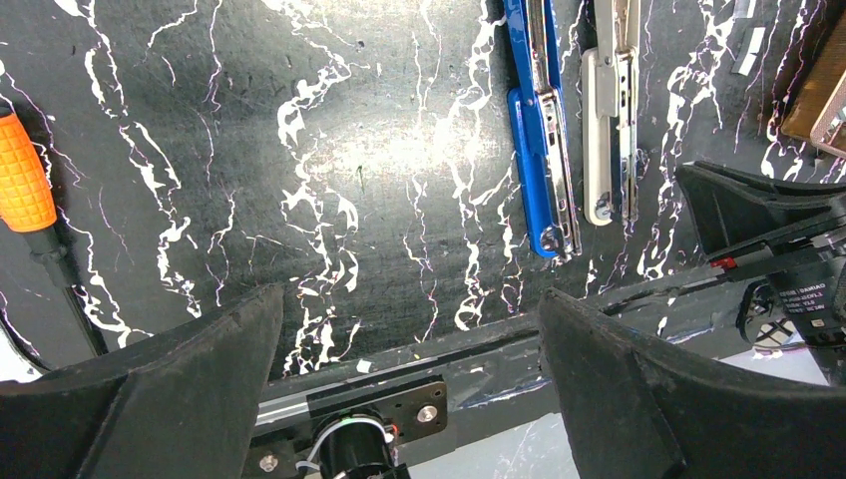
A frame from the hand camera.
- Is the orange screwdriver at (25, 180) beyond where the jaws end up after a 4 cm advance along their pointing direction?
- Yes.
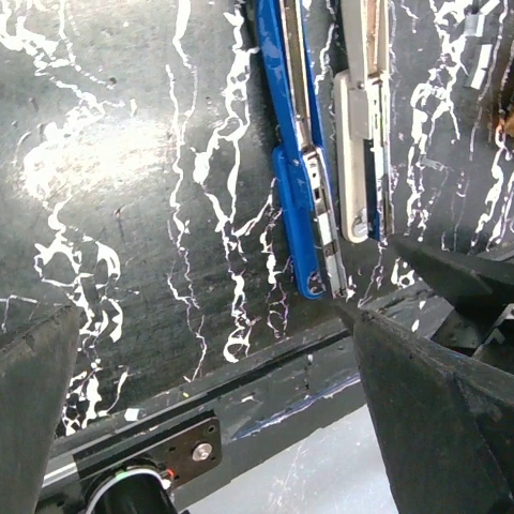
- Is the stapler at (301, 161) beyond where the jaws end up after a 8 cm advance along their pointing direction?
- Yes.
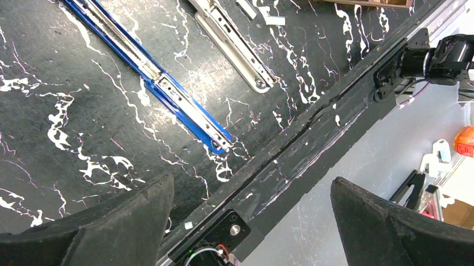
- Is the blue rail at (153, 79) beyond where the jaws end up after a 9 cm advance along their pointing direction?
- Yes.
